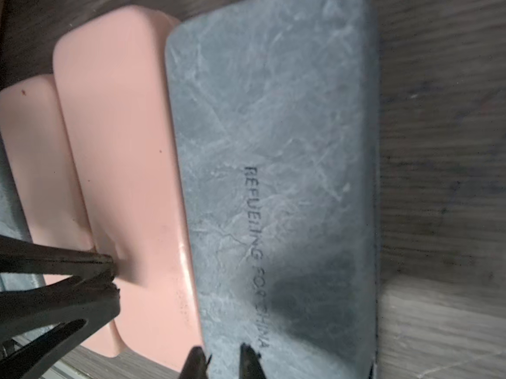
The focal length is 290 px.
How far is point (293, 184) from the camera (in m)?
0.087
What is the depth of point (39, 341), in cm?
12.4
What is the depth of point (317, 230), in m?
0.086
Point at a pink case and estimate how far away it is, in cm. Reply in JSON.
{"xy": [110, 55], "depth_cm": 11.6}
